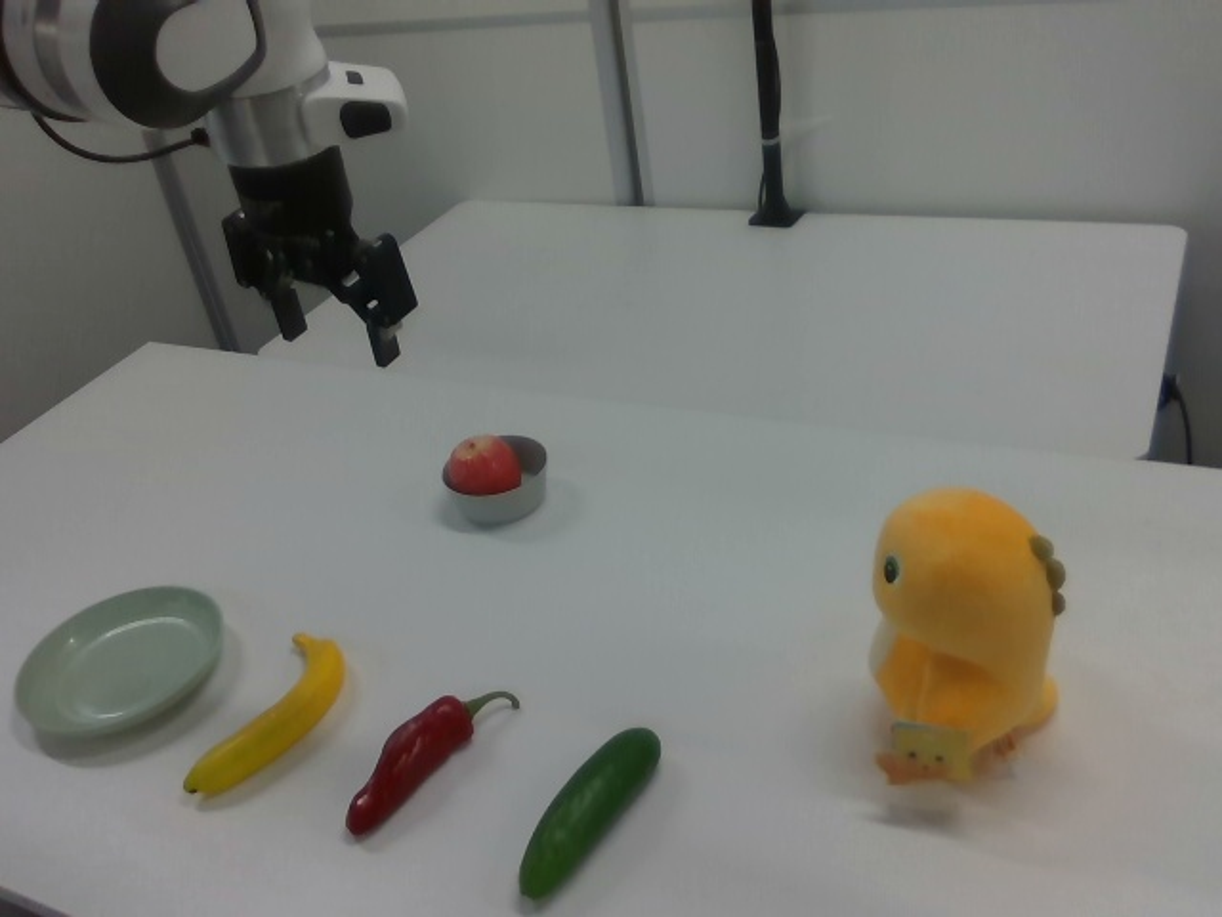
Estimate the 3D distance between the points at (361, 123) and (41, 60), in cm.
19.4
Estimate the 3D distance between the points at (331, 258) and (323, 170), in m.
0.07
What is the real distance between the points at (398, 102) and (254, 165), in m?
0.10
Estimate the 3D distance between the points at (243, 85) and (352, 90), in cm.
7.0
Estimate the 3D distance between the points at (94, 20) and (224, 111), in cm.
12.2
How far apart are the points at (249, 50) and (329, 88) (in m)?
0.08
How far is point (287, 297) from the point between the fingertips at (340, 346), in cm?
5.5
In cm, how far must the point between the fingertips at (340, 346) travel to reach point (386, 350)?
5.6
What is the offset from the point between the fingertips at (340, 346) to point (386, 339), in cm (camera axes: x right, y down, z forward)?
4.4, -0.1, -4.4
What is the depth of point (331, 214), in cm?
79.3
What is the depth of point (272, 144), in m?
0.74
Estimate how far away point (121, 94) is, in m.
0.63
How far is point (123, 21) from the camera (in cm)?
61.2
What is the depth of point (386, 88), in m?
0.76
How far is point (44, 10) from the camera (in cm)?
62.3
